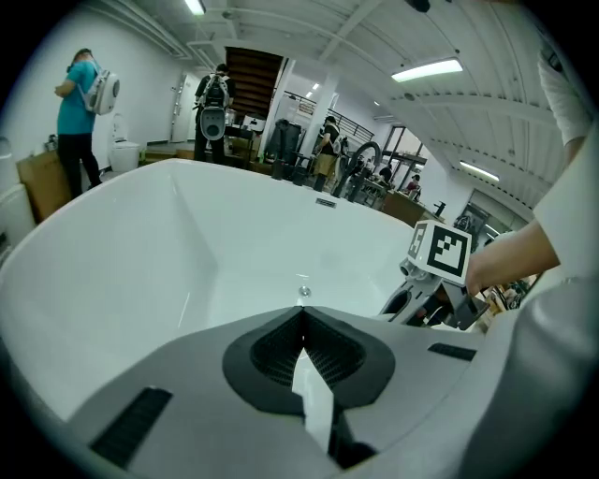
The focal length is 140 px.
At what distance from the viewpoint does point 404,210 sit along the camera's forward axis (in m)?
1.32

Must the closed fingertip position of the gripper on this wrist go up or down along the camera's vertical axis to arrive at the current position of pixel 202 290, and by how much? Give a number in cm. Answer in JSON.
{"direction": "down", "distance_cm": 16.2}

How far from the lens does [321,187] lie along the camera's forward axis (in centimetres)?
63.4

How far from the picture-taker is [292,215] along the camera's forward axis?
63.2 cm

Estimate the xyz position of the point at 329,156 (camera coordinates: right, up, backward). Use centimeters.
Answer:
(49.7, 143.2, -225.3)

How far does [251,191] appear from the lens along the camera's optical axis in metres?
0.54

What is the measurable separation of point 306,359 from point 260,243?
52.7 cm

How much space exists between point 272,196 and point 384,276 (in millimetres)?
888

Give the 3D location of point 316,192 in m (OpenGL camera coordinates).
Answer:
(0.068, 0.207, -0.614)

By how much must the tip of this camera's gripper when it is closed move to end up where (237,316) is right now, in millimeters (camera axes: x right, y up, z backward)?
(-260, -256, -376)

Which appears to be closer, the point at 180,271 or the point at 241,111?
the point at 180,271

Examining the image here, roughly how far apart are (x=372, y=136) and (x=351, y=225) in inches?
365.22

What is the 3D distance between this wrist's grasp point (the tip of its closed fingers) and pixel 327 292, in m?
0.70

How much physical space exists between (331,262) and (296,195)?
1.444ft

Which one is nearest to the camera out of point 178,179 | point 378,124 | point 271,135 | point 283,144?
point 178,179

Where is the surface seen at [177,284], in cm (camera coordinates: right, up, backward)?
(-44.5, -16.8, -39.7)

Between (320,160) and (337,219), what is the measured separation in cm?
210.9

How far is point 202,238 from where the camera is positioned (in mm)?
555

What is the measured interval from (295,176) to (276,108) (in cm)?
311.4

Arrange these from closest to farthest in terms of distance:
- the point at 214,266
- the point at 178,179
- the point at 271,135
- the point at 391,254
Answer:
the point at 178,179 < the point at 214,266 < the point at 391,254 < the point at 271,135

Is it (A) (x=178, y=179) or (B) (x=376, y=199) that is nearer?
(A) (x=178, y=179)

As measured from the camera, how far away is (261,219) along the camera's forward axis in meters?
0.60

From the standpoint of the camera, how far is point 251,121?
2741mm

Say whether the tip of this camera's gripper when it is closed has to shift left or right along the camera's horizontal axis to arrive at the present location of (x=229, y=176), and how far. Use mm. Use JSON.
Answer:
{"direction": "left", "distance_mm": 289}

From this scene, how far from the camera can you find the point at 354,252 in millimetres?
827

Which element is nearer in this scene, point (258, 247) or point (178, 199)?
point (178, 199)

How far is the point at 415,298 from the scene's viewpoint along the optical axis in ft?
0.51
